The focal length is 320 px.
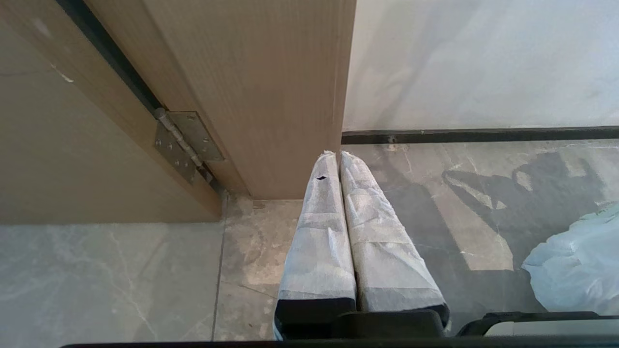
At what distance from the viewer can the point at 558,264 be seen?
0.614 meters

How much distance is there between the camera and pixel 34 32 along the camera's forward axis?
25.4 cm

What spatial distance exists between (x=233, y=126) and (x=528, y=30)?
0.486m

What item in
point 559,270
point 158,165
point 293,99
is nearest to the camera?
point 293,99

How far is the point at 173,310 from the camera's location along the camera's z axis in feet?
2.097

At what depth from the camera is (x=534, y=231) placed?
0.701 metres

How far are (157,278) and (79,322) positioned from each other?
0.556 ft

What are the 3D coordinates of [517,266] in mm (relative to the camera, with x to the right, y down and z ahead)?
(443, 186, 671)

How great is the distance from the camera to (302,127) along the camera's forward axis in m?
0.461

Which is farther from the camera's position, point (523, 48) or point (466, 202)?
point (466, 202)

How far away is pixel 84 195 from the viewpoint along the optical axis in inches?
21.60

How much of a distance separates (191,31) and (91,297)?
62.5 centimetres

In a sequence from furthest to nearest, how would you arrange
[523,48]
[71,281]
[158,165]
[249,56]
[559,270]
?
1. [71,281]
2. [559,270]
3. [523,48]
4. [158,165]
5. [249,56]

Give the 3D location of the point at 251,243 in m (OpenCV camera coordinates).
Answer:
(-0.130, 0.141, 0.698)

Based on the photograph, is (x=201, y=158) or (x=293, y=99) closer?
(x=293, y=99)

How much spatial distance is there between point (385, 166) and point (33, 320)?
0.827 m

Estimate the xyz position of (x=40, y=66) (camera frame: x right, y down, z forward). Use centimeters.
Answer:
(-23.5, -9.8, 27.4)

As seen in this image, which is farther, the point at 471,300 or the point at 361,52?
the point at 471,300

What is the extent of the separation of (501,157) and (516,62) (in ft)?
0.938

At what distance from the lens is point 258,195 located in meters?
0.708

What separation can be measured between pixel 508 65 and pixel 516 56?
0.021 m

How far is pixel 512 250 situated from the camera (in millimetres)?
685

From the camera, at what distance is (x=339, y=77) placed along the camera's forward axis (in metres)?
0.370
